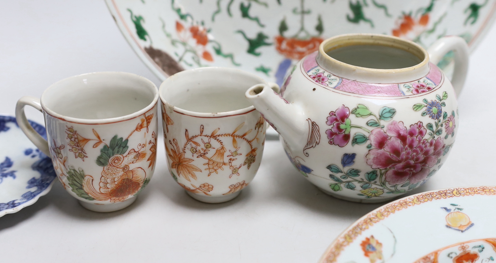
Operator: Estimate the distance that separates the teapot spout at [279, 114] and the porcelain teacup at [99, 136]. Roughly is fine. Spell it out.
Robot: Eleven centimetres
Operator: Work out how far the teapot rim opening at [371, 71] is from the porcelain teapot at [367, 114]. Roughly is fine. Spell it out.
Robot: Three centimetres
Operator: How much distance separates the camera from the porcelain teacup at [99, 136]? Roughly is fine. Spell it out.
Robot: Forty centimetres
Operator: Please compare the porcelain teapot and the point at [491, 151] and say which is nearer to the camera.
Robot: The porcelain teapot
